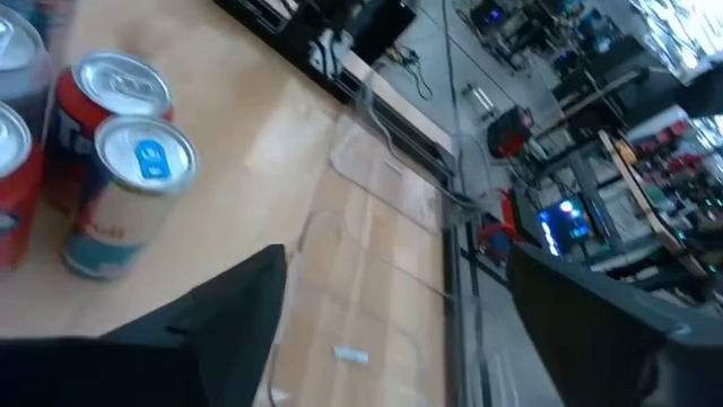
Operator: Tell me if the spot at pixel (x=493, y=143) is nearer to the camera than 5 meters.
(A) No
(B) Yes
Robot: B
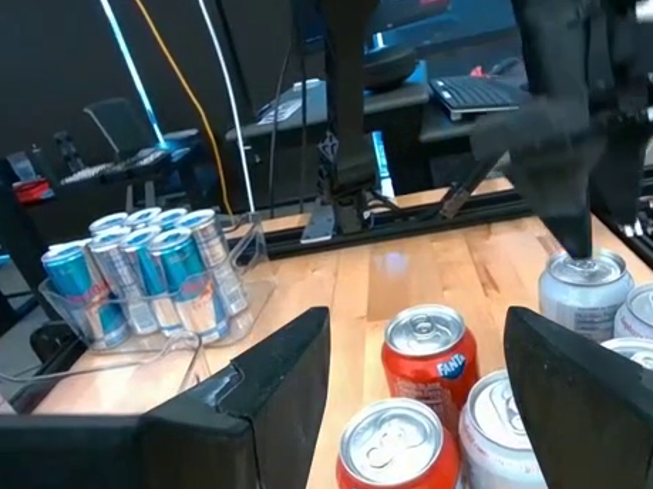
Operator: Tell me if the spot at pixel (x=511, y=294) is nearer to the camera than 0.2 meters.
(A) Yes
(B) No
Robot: B
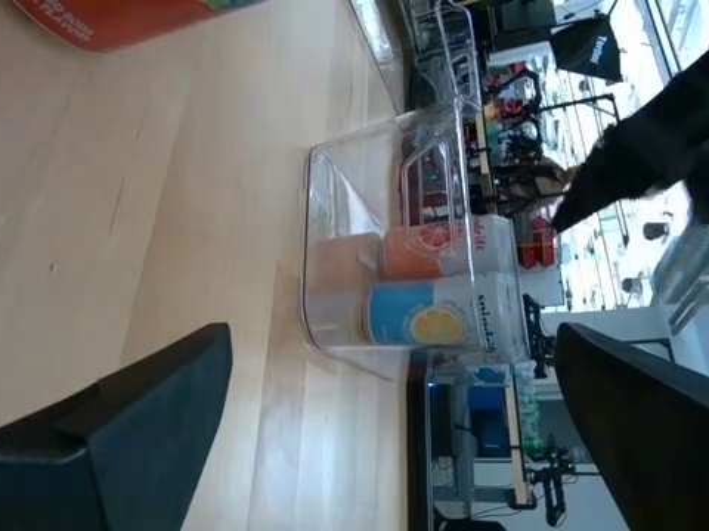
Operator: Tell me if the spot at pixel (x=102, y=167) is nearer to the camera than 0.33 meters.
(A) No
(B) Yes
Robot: B
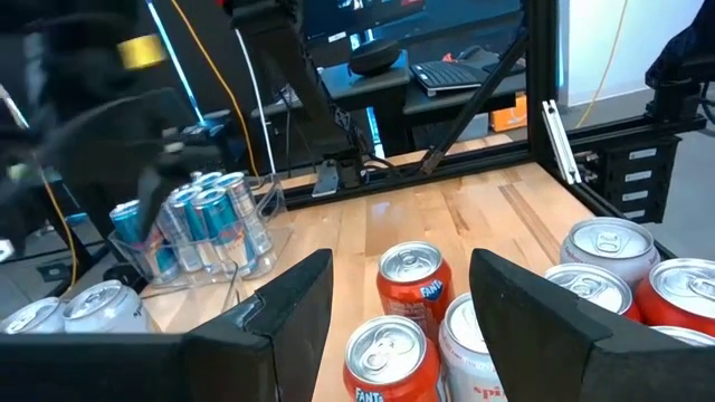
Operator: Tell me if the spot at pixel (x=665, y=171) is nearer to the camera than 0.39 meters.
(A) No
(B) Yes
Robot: A
